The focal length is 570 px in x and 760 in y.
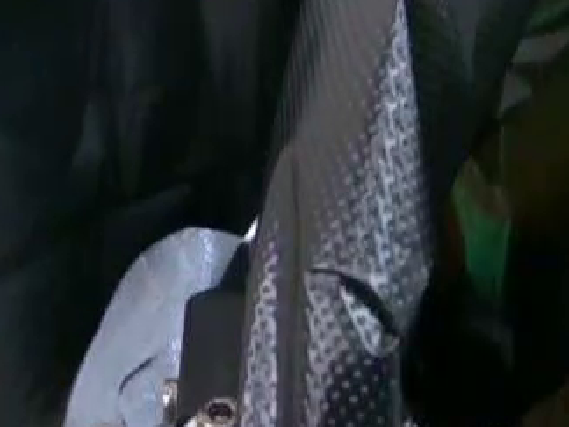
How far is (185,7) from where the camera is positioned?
295 mm

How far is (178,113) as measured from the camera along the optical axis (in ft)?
0.998

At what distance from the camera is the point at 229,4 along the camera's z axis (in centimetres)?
30.7

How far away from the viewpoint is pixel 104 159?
269mm

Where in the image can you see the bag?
(348, 296)

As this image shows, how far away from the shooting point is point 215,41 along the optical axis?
308 millimetres

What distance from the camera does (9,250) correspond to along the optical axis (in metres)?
0.218

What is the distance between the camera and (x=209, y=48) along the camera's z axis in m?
0.308

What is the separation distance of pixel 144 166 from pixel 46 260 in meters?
0.075

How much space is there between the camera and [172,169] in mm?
309

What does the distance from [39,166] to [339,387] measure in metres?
0.185

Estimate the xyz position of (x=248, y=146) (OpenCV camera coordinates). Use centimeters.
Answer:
(-2.1, -2.8, 32.8)

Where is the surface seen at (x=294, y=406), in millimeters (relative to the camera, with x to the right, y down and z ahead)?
(1, 22, 85)
